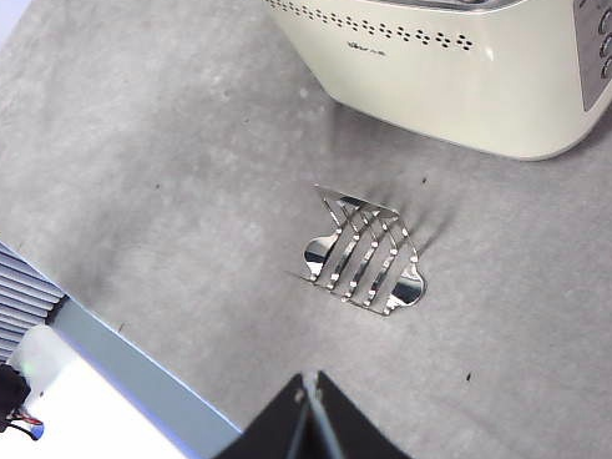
Would the gripper have to move left or right to meet the toaster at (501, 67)? Answer in a sentence. -> From the hand's current position, the toaster is to the right.
In the image seen by the wrist camera, must the arm shift upward or downward to aim at the toaster? Answer in a sentence. -> To line up on the toaster, the camera view shows the gripper should go up.
How far ahead of the fingertips, in the direction they point, is the toaster? Answer in a sentence. -> Looking down the gripper's axis, the fingertips are behind the toaster by 9.3 inches.
